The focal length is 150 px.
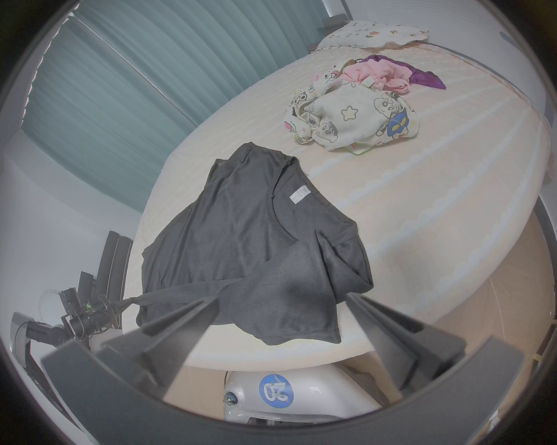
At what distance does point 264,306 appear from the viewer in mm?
163

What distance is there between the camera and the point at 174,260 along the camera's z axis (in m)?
0.32

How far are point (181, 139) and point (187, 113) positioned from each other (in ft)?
1.01

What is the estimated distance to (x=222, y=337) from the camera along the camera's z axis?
0.19 meters

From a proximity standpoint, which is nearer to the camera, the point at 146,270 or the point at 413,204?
the point at 413,204

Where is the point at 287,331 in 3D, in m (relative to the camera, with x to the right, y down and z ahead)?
(0.011, 0.121, 0.145)

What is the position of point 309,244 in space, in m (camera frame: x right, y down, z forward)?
(0.037, 0.026, 0.173)

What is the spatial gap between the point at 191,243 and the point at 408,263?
1.283 ft

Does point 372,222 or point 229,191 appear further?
point 229,191

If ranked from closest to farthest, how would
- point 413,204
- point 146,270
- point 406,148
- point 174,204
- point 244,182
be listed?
point 413,204 → point 406,148 → point 244,182 → point 146,270 → point 174,204

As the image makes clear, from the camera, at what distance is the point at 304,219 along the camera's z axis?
21.4 cm

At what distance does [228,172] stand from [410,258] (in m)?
0.38

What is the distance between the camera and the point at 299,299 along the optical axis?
6.04 inches

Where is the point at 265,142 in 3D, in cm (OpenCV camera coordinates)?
(-3.3, -20.5, 35.7)

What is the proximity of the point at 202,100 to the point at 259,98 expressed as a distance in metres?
0.97

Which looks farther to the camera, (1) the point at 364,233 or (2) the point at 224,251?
(2) the point at 224,251

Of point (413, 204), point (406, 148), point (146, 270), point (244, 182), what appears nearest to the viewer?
point (413, 204)

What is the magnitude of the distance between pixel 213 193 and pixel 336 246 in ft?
0.97

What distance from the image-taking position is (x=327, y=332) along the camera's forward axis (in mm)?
135

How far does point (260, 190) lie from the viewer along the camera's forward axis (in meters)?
0.28

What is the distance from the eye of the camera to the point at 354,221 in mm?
175

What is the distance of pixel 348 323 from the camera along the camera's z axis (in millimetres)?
134

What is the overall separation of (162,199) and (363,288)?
821mm
